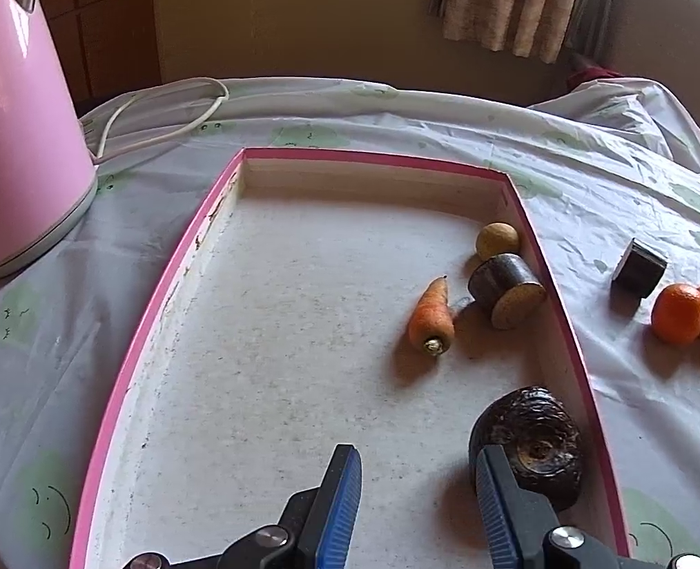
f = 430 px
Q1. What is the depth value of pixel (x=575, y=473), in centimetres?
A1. Maybe 12.7 centimetres.

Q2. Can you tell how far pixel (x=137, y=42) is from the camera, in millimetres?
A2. Pixel (x=137, y=42) sits about 1251 millimetres away.

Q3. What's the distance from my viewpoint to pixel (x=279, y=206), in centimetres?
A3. 27.8 centimetres, roughly.

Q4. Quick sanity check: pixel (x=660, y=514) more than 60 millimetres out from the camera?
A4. yes

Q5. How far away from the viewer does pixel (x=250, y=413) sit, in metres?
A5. Pixel (x=250, y=413) sits about 0.170 metres away.

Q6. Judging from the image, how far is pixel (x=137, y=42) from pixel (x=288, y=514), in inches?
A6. Best guess: 67.4 inches.

